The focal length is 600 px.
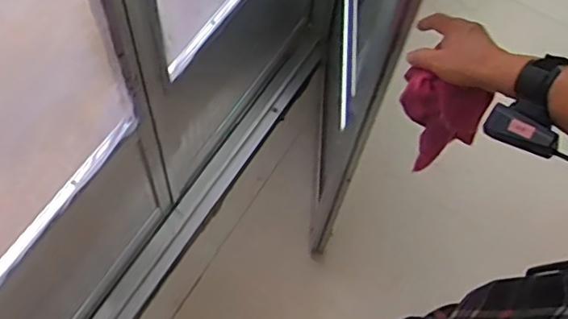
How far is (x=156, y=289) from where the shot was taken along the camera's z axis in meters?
1.476

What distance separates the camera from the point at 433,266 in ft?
4.857

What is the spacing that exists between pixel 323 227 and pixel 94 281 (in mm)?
558

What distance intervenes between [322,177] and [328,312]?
376mm

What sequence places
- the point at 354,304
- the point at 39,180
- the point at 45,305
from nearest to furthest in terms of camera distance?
the point at 45,305 < the point at 354,304 < the point at 39,180

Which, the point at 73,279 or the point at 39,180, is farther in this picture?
the point at 39,180

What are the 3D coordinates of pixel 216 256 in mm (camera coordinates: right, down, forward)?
(-166, 240, 1483)

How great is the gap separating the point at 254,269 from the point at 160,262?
9.31 inches

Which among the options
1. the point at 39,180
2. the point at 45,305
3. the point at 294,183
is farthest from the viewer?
the point at 39,180

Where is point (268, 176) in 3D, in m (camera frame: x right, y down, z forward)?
(-0.042, 0.047, 1.613)

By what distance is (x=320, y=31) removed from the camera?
1.896 meters

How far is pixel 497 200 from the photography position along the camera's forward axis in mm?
1431

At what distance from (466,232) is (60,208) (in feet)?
3.114

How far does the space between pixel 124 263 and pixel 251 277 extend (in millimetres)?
308

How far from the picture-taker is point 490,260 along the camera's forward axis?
1.467 metres

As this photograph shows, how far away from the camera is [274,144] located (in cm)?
165.9

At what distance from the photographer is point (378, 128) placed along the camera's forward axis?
4.734 feet

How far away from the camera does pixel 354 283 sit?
1485mm

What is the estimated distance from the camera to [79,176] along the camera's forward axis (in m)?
1.033

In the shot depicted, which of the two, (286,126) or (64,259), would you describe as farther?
(286,126)

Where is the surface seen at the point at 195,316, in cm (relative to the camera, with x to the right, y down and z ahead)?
(-20.9, 37.0, 141.9)

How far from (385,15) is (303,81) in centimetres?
31.3

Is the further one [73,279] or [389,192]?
[389,192]
